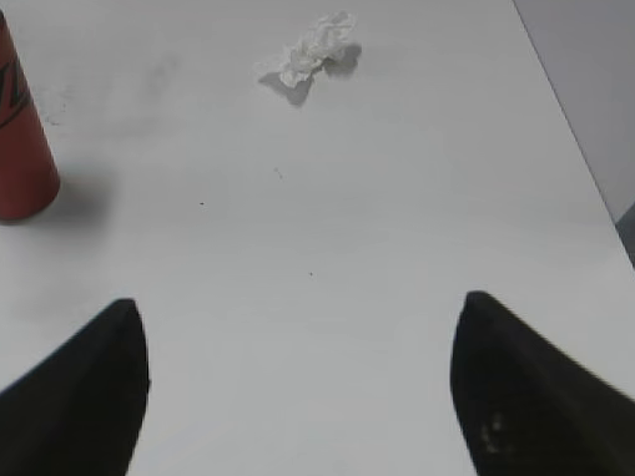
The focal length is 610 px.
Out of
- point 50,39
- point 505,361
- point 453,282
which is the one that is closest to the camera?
point 505,361

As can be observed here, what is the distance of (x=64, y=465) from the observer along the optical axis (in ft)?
0.265

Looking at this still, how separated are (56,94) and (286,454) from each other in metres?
0.319

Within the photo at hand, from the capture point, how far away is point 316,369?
0.340 metres

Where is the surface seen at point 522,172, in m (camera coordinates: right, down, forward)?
(0.145, -0.047, 0.437)

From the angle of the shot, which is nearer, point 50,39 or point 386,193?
point 386,193

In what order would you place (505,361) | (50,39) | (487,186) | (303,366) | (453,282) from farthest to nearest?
(50,39) > (487,186) > (453,282) > (303,366) > (505,361)

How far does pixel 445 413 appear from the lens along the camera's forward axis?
0.329 m

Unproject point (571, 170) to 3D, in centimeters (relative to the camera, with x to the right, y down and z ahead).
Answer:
(18.2, -4.9, 44.1)

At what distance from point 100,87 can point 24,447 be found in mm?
440

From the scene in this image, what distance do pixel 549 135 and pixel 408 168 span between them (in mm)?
116

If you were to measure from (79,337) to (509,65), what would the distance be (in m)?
0.479

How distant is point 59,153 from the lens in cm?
42.4

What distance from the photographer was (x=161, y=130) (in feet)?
1.455

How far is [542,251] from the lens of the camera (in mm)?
397

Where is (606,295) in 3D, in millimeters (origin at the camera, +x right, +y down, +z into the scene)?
(176, 35, 379)

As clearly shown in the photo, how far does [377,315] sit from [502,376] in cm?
26.3

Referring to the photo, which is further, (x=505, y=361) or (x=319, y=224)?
(x=319, y=224)

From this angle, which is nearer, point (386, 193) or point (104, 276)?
point (104, 276)

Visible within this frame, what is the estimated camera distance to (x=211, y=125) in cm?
44.9

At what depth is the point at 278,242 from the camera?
1.278 ft

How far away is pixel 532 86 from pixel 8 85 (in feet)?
1.244

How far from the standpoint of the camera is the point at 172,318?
35.4 centimetres
